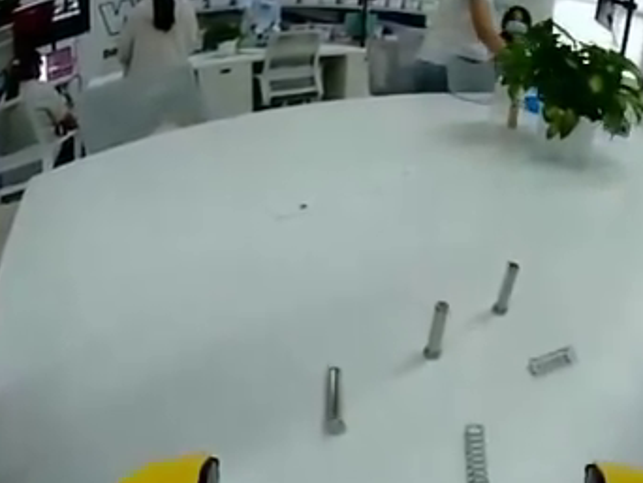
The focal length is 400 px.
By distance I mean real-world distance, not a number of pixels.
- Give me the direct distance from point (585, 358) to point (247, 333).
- 331 mm
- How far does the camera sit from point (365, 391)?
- 305 mm
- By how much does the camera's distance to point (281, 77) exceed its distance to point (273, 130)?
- 1998 mm
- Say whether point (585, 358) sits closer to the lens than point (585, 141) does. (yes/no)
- yes
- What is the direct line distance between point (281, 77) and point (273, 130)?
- 2249 mm
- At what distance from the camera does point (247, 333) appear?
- 367 mm
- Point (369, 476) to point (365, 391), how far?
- 77 mm
